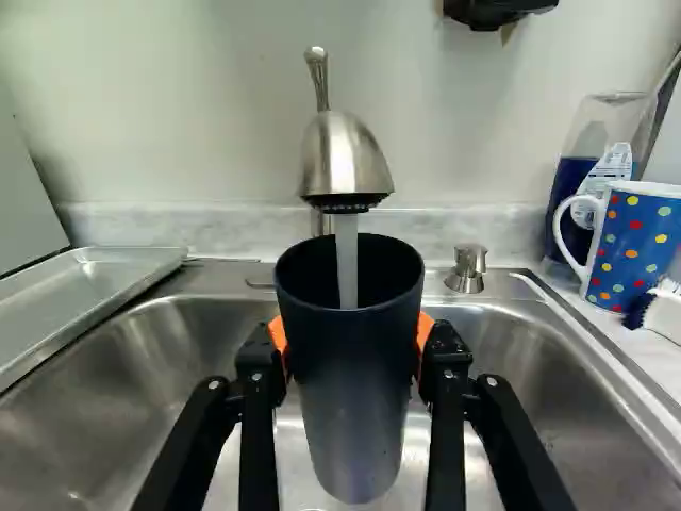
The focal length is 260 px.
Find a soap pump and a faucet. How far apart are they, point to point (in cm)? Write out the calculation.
Soap pump: pixel (467, 269), depth ≈ 34.8 cm
Faucet: pixel (347, 160), depth ≈ 12.2 cm
Offset across the image ≈ 17.1 cm
Depth offset = 34.8 − 12.2 = 22.6 cm
Distance = √(offset across the image² + depth offset²) = √(17.1² + 22.6²) = 28.3 cm
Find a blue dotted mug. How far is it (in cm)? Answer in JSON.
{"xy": [634, 249], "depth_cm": 27.4}
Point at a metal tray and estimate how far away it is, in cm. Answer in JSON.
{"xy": [90, 289], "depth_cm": 38.5}
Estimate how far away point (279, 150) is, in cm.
41.2
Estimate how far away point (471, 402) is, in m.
0.12
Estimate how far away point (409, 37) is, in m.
0.34
